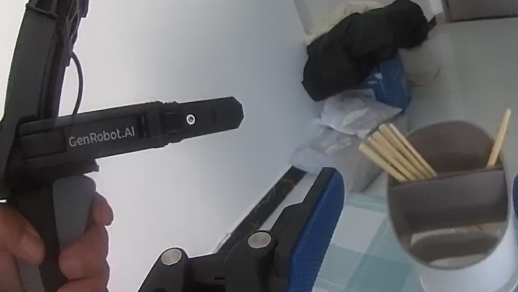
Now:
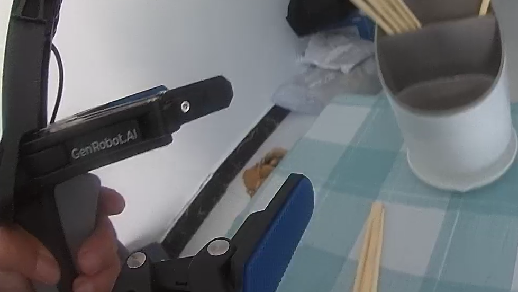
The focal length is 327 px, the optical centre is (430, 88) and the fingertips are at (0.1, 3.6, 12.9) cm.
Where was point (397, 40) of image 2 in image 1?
[407, 188]
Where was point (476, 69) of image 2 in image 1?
[484, 213]
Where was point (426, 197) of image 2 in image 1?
out of view
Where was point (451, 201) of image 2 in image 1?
out of view
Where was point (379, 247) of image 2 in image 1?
out of view
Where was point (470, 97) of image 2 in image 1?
[476, 249]
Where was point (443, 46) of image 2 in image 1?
[452, 194]
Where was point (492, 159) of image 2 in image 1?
[497, 287]
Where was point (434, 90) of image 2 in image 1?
[443, 239]
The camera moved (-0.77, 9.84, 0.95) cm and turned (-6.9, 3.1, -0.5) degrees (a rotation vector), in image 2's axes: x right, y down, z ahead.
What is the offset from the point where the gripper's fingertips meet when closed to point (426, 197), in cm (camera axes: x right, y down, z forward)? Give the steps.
In image 1: out of view, so can't triangulate
Depth by eye ≈ 30.8 cm
Right of the camera ≈ -0.4 cm
Down from the camera ≈ 10.6 cm
Offset = (right, down, depth) - fingertips = (-0.4, 10.6, 30.8) - (0.1, 3.6, 12.9) = (-0.5, 7.0, 17.9) cm
If I closed now, would that point be between the fingertips? no
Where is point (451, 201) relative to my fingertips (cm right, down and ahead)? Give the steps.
In image 1: out of view, so can't triangulate
Depth by eye ≈ 29.8 cm
Right of the camera ≈ 2.0 cm
Down from the camera ≈ 10.7 cm
Offset = (right, down, depth) - fingertips = (2.0, 10.7, 29.8) - (0.1, 3.6, 12.9) = (1.9, 7.1, 16.9) cm
If I closed now, would that point be between the fingertips? no
